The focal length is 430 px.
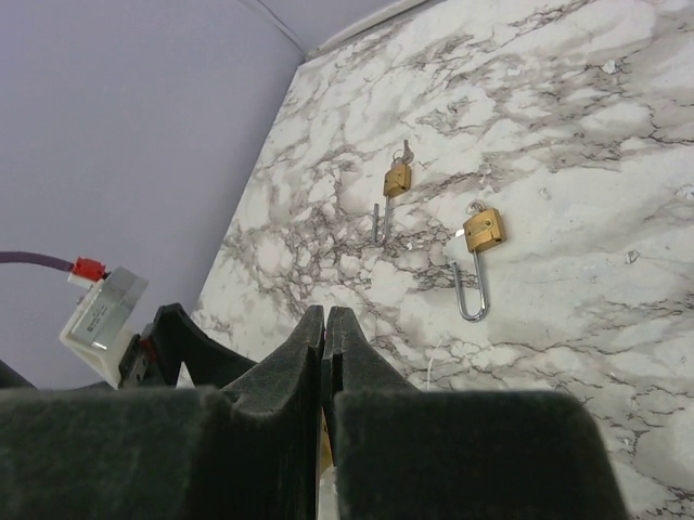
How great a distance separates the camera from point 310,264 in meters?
0.52

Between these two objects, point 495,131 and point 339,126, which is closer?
point 495,131

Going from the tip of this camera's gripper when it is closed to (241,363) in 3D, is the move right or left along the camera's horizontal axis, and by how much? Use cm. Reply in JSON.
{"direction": "left", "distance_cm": 8.8}

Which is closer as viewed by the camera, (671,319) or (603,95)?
(671,319)

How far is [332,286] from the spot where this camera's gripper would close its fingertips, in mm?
318

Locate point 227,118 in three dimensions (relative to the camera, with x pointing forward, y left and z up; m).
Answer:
(0.760, 0.218, 0.256)

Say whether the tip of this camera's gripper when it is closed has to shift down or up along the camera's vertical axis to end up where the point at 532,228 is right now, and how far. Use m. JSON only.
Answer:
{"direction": "up", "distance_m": 0.043}

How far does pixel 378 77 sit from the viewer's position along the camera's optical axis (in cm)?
55.6

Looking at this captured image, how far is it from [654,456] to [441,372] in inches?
5.49

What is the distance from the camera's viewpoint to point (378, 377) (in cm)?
8.4

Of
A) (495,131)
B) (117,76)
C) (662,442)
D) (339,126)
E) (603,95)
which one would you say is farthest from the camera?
(117,76)

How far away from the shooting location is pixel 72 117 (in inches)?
24.77

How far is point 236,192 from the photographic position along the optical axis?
793mm

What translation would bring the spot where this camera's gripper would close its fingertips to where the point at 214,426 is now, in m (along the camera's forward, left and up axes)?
(-0.116, 0.004, 0.006)

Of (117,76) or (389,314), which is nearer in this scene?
(389,314)

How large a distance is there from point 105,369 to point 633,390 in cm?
30.8

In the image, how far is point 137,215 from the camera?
2.305 ft

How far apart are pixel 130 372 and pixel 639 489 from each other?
30.2 centimetres

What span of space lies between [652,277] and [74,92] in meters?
0.74

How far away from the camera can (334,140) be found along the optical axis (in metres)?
0.58

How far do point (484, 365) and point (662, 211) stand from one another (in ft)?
0.47

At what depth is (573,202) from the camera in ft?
0.95

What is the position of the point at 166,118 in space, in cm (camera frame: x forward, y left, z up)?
(70.4, 30.3, 23.8)

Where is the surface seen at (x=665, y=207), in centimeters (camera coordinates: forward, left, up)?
(24.7, -18.6, 3.2)

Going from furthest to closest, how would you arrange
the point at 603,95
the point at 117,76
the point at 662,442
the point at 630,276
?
1. the point at 117,76
2. the point at 603,95
3. the point at 630,276
4. the point at 662,442

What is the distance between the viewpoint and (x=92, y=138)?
2.128ft

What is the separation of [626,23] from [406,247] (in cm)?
23.9
